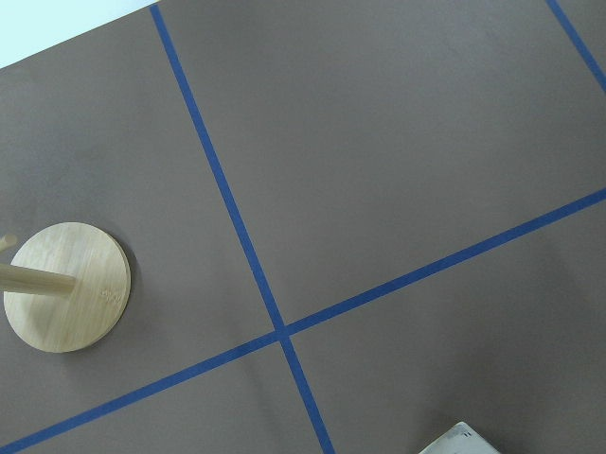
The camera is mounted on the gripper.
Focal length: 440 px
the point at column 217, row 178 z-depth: 17.9 in
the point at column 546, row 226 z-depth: 16.6 in
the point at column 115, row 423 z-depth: 16.3 in
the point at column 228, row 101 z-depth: 18.5 in
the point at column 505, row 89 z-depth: 17.8 in
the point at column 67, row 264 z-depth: 17.1 in
